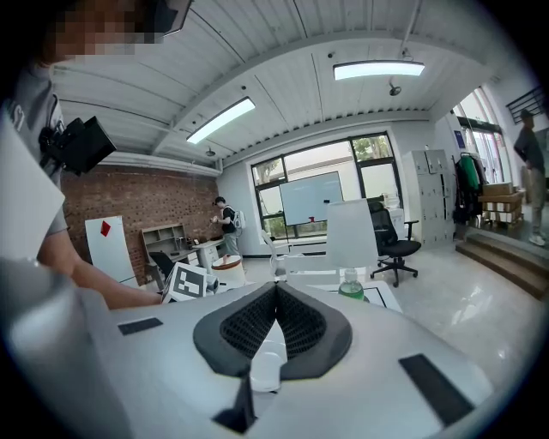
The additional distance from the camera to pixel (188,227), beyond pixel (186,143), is 51 centimetres.
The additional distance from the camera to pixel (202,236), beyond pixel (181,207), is 43 centimetres.
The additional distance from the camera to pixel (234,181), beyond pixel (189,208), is 74 centimetres.
